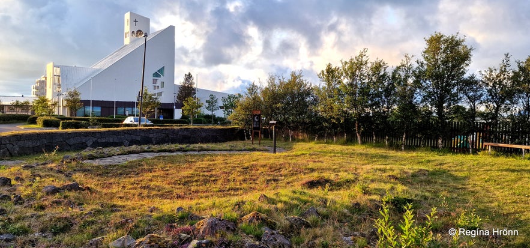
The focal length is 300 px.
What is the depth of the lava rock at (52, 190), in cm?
478.5
